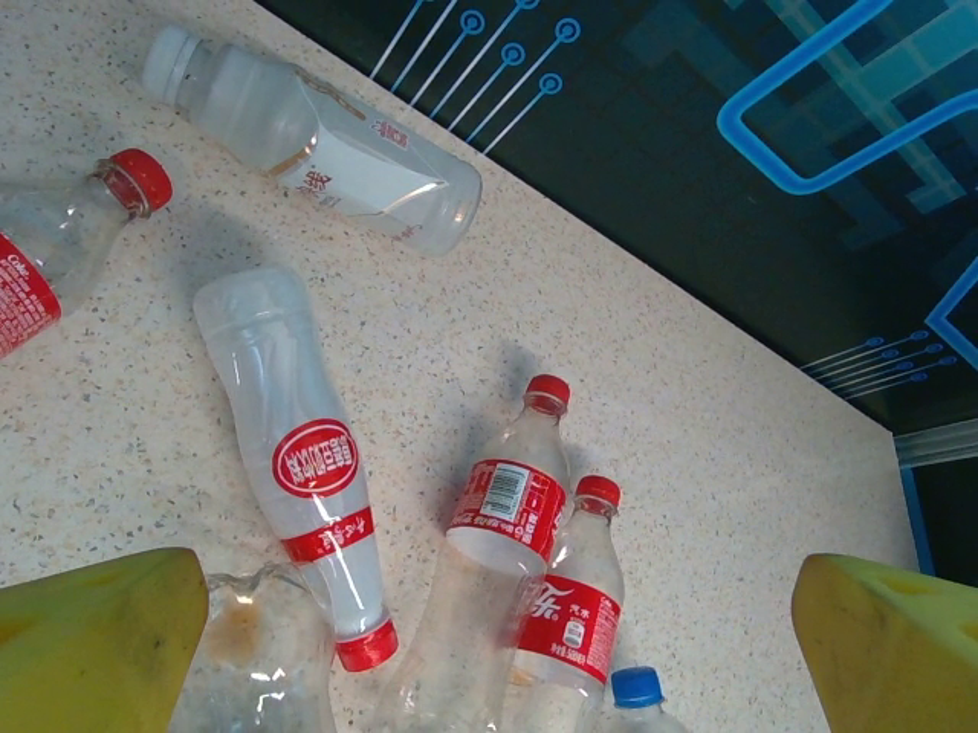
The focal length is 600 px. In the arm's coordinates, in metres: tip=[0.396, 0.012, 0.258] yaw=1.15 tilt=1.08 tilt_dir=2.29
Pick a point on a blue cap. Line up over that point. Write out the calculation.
Blue cap: pixel (636, 687)
Where the gripper would land: (174, 626)
Gap right in the image ≈ 0.263 m
Gap up in the image ≈ -0.028 m
Image right, in the arm's axes = (cos(yaw), sin(yaw)) = (cos(1.15), sin(1.15)) = (0.408, 0.913)
Image up, in the arm's axes = (-sin(yaw), cos(yaw)) = (-0.913, 0.408)
Move = gap right * image right + gap up * image up = 0.263 * (0.408, 0.913) + (-0.028) * (-0.913, 0.408) = (0.133, 0.229) m
Goal = tip + move = (0.396, 0.012) + (0.133, 0.229) = (0.529, 0.241) m
Distance to move = sqrt(0.133^2 + 0.229^2) = 0.265 m
Already lined up (within 0.02 m)? 0.265 >= 0.02, so no
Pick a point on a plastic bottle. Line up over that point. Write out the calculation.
Plastic bottle: pixel (291, 125)
Where the gripper would land: (174, 626)
Gap right in the image ≈ -0.009 m (as if seen from straight overhead; perspective puts the point's pixel right of the landing spot)
Gap up in the image ≈ 0.255 m
Image right, in the arm's axes = (cos(yaw), sin(yaw)) = (cos(1.15), sin(1.15)) = (0.408, 0.913)
Image up, in the arm's axes = (-sin(yaw), cos(yaw)) = (-0.913, 0.408)
Move = gap right * image right + gap up * image up = -0.009 * (0.408, 0.913) + 0.255 * (-0.913, 0.408) = (-0.236, 0.096) m
Goal = tip + move = (0.396, 0.012) + (-0.236, 0.096) = (0.160, 0.108) m
Distance to move = sqrt((-0.236)^2 + 0.096^2) = 0.255 m
Already lined up (within 0.02 m)? 0.255 >= 0.02, so no
